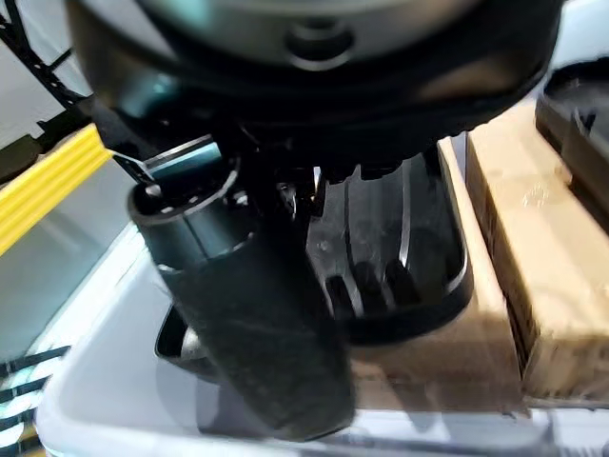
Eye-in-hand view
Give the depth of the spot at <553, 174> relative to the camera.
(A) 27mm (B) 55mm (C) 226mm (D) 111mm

C

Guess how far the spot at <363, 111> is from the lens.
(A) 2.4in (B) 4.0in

A

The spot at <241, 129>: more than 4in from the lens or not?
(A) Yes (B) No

B

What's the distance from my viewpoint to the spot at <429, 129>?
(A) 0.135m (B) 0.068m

B

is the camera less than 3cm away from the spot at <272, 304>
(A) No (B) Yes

A

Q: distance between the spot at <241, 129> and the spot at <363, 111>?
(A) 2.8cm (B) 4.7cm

A

